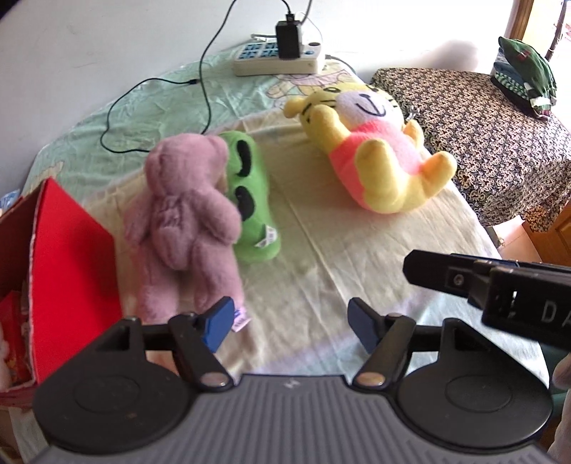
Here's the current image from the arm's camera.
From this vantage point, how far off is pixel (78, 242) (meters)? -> Approximately 0.203 meters
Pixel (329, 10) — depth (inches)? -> Approximately 18.3 inches
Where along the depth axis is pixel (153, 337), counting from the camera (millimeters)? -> Approximately 85 millimeters
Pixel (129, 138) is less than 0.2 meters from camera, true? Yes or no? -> No
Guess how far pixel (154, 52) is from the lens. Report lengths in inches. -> Approximately 16.4 inches
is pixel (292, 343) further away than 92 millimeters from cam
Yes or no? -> Yes
